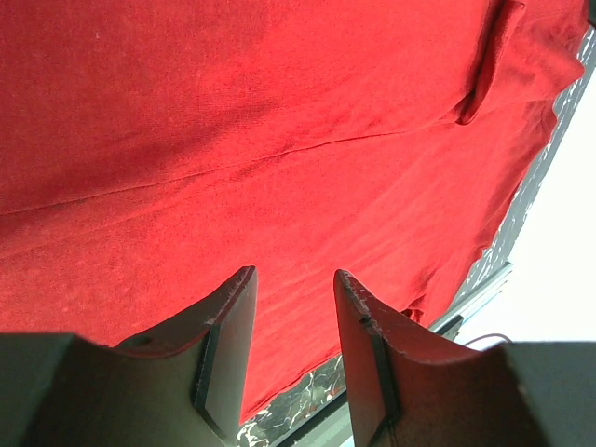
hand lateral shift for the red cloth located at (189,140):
0.051 m left
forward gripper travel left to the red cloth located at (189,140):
0.061 m
